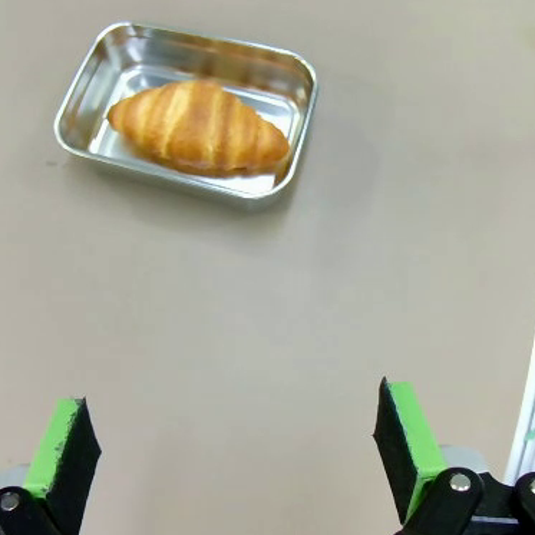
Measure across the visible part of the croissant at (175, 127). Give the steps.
Actual size ≈ 12.9 cm
Opposite edges: (114, 127), (274, 127)
Apparent size = 274 - 114 = 160 px
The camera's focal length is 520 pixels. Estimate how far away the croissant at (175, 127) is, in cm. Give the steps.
Distance = focal length × actual size / apparent size = 520 × 12.9 / 160 = 41.9 cm
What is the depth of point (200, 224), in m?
0.408
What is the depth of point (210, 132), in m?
0.391
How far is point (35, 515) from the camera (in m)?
0.089
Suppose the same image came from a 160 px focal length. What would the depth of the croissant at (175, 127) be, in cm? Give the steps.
Distance = focal length × actual size / apparent size = 160 × 12.9 / 160 = 12.9 cm
